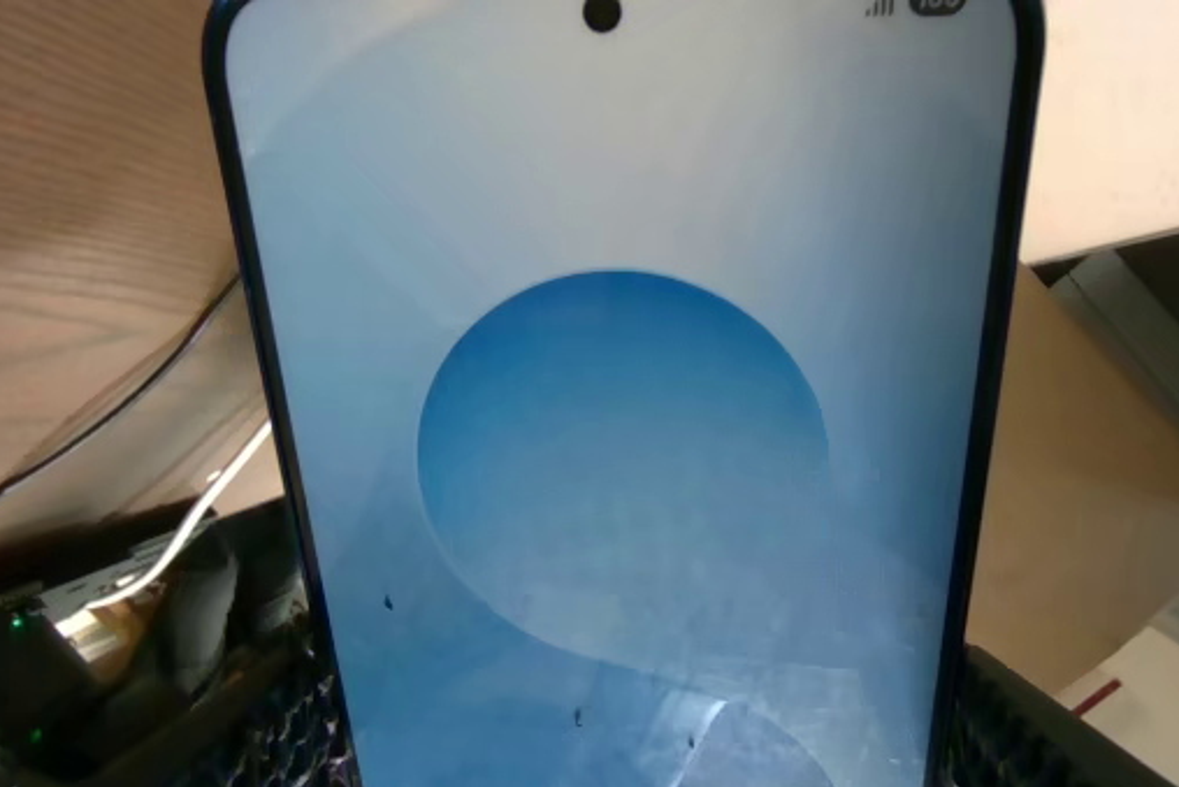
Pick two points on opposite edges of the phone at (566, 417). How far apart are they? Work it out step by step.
True size ≈ 7.4 cm
Edges: (275, 417), (992, 417)
Size in pixels = 992 − 275 = 717 px
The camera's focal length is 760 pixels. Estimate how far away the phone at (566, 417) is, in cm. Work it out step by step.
Depth = focal length × true size / size in pixels = 760 × 7.4 / 717 = 7.8 cm
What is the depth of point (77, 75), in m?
0.208
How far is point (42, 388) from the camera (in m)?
0.320
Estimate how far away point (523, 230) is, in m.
0.071
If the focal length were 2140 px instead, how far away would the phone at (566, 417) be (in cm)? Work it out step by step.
Depth = focal length × true size / size in pixels = 2140 × 7.4 / 717 = 22.1 cm
